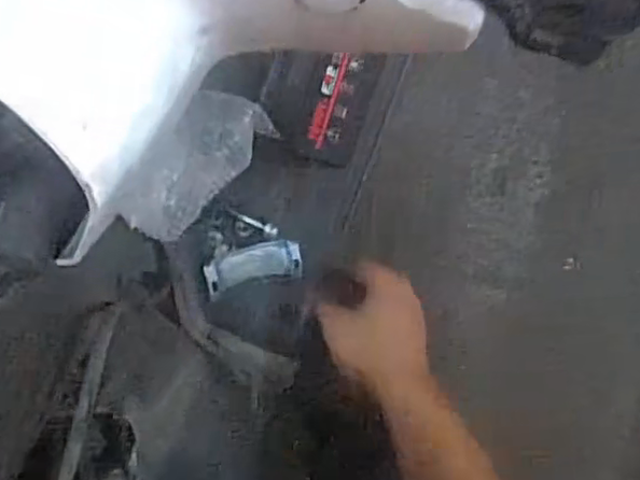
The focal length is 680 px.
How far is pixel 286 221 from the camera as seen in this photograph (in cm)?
64.5

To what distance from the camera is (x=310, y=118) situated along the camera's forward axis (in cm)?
54.4

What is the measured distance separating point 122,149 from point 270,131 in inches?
13.83

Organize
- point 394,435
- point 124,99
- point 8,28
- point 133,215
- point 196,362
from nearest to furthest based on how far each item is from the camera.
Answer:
point 8,28 → point 124,99 → point 394,435 → point 133,215 → point 196,362

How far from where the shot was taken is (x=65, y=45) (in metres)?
0.176

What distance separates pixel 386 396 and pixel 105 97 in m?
0.328

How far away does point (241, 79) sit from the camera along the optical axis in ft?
1.747

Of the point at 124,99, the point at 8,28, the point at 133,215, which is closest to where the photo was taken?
the point at 8,28

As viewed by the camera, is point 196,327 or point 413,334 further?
point 196,327

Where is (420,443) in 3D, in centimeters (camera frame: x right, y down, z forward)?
(6.5, 13.2, 44.0)

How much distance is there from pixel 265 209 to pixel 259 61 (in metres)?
0.156

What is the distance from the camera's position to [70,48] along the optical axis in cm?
17.7

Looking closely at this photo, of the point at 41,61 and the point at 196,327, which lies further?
the point at 196,327

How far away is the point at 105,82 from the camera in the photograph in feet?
0.606

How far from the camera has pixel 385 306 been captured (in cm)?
49.7

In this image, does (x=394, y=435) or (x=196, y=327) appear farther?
(x=196, y=327)

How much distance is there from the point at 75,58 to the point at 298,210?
0.468 metres

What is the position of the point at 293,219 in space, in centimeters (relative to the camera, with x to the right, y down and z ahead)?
(-2.5, -2.0, 64.6)

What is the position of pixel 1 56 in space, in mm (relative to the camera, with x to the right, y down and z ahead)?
(-80, -46, 171)

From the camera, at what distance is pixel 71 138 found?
0.184 meters

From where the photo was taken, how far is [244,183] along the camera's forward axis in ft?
2.081

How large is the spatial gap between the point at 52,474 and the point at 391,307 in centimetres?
26.3

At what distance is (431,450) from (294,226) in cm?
27.5
